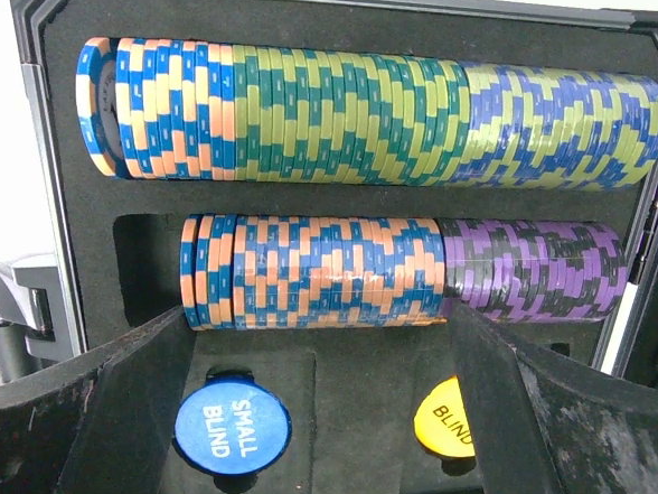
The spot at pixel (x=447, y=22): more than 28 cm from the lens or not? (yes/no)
no
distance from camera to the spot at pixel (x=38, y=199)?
18.5 cm
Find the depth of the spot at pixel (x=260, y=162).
12.9 cm
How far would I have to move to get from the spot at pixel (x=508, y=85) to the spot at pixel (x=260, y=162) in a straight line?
7.7 cm
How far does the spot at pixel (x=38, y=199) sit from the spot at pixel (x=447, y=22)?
17.2 cm
